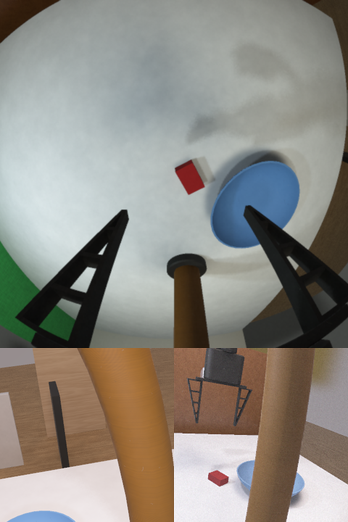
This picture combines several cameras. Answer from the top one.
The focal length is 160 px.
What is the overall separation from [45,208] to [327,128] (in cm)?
63.0

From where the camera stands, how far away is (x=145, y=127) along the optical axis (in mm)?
220

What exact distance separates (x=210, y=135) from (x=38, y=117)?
0.301 meters

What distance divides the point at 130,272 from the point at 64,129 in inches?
14.06

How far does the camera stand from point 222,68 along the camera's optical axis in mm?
188

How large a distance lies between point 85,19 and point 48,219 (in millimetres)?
416

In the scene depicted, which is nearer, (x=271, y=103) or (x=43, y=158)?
(x=271, y=103)

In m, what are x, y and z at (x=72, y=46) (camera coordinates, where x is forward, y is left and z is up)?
(0.164, 0.162, 0.207)

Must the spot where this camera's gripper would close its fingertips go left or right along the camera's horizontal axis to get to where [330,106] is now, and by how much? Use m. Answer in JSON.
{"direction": "right", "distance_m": 0.309}

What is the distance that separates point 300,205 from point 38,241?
2.275 ft

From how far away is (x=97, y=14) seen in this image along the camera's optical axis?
14.5cm

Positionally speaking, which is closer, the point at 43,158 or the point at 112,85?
the point at 112,85

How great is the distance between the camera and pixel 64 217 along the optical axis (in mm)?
282

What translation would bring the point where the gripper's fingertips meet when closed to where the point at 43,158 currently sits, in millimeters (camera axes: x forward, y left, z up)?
(123, 256, 58)

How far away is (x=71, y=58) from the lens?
6.79 inches

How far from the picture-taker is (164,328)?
1.849 ft

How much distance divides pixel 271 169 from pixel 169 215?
0.188m

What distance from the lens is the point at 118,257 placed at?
320 millimetres

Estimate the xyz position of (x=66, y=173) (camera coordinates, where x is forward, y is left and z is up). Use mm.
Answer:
(245, 192, 1)

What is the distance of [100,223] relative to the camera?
0.931ft

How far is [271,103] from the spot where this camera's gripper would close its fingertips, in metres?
0.220

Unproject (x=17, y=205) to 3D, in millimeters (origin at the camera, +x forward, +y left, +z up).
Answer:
(276, 417, -83)

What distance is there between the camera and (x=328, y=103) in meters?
0.193
